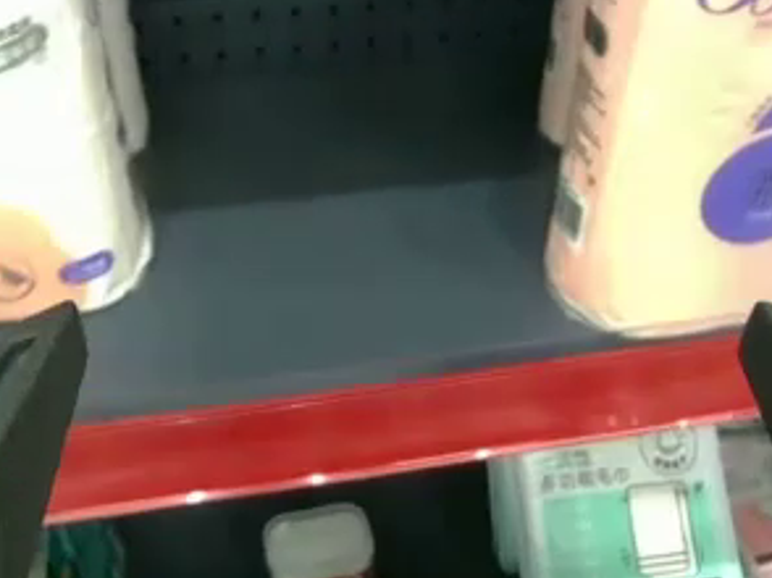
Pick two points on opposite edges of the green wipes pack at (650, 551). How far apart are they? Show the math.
Actual span ≈ 17.8 cm
Endpoints: (520, 573), (735, 537)
Span in pixels = √((735 − 520)² + (573 − 537)²) = 218 px
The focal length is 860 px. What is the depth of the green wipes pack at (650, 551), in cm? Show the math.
Distance = focal length × actual span ÷ span in pixels = 860 × 17.8 ÷ 218 = 70.2 cm
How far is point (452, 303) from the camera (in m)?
0.39
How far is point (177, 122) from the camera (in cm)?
51.1
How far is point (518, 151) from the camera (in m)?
0.49
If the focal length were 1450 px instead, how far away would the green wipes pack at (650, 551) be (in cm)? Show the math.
Distance = focal length × actual span ÷ span in pixels = 1450 × 17.8 ÷ 218 = 118.4 cm
